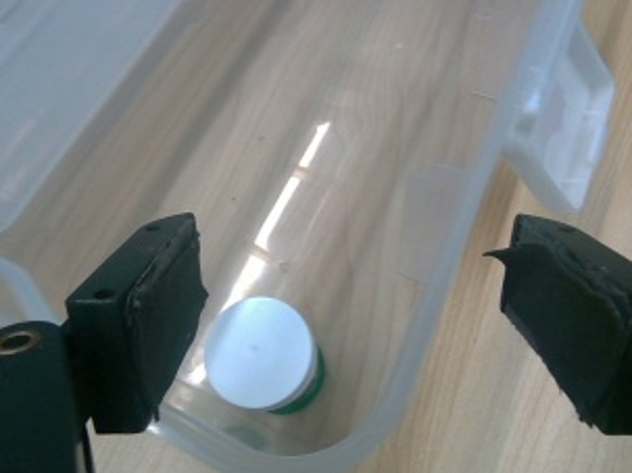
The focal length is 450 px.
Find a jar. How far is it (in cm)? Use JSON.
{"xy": [263, 355], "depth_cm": 16.3}
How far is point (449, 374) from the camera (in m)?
0.21
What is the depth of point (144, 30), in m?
0.32
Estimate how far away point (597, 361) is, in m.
0.08
